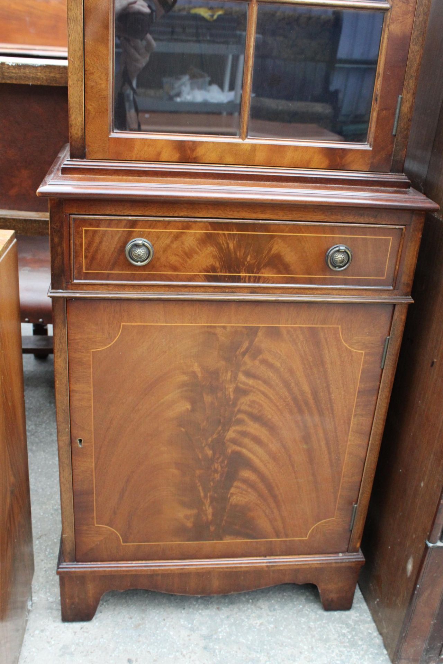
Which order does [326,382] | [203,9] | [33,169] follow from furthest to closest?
[33,169], [326,382], [203,9]

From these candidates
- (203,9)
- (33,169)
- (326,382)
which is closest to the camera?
(203,9)

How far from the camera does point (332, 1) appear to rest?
1144mm

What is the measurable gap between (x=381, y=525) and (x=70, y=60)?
1.30 meters

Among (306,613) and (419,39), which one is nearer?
(419,39)

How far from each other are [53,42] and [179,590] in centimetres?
153

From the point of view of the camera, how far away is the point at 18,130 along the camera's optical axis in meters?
1.63

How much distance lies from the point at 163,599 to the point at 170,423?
1.80ft

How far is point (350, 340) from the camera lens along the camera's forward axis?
133cm

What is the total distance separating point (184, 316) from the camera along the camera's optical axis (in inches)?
50.0

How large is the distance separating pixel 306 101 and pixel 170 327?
0.52 meters

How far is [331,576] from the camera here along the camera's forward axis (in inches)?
61.4

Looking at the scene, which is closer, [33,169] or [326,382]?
[326,382]

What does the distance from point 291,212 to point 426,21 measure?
1.42 feet

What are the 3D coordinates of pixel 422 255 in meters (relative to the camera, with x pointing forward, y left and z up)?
(1.40, -0.45, 0.17)

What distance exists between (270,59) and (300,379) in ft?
2.13

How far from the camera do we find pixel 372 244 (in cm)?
125

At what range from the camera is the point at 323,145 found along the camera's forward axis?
4.03 feet

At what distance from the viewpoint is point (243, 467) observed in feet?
4.68

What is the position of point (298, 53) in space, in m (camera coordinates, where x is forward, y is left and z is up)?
(1.18, -0.14, 0.53)

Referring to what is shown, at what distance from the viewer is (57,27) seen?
1780mm

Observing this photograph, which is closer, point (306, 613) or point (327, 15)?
point (327, 15)

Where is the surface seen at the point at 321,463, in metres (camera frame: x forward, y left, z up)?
(1.44, -0.23, -0.31)
